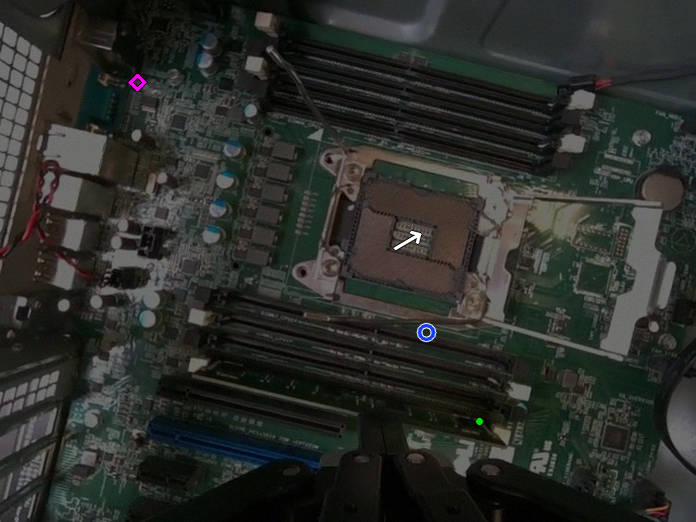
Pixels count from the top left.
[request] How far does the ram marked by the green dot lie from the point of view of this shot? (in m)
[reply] I'd say 0.199 m.
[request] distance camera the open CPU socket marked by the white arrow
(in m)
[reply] The open CPU socket marked by the white arrow sits about 0.209 m away.
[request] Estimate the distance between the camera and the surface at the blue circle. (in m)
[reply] It's roughly 0.208 m from the lens.
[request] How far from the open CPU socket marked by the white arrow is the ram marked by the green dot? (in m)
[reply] ~0.092 m
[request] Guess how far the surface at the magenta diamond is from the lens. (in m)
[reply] 0.207 m from the camera.
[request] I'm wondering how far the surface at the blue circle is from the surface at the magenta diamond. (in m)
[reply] About 0.186 m apart.
